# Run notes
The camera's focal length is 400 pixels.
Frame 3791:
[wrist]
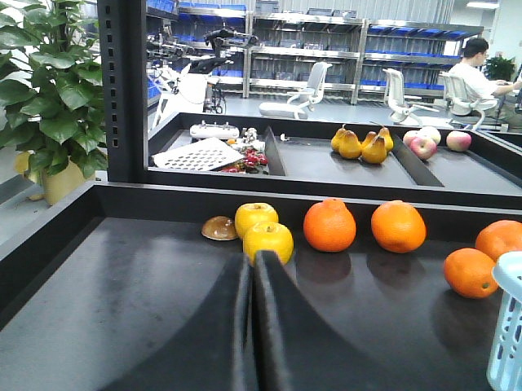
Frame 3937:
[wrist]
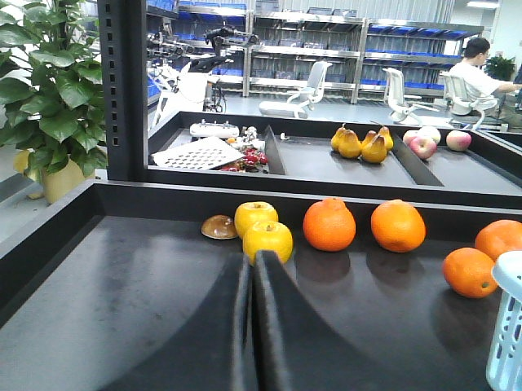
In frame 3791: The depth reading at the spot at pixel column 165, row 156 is 117 centimetres.
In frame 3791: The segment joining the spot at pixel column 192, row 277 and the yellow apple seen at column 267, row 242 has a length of 13 centimetres.
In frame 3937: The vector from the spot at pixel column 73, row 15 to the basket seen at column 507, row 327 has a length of 237 centimetres.
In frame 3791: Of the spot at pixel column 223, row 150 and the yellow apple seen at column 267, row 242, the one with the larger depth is the spot at pixel column 223, row 150.
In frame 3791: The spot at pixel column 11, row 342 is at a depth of 47 centimetres.
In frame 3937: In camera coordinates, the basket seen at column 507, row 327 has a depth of 42 centimetres.
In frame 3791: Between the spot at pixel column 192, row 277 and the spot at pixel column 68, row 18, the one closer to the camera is the spot at pixel column 192, row 277.
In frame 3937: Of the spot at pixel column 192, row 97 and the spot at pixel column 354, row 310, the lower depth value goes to the spot at pixel column 354, row 310.
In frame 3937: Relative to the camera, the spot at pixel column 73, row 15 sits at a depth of 217 centimetres.
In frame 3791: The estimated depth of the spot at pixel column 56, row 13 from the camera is 207 centimetres.
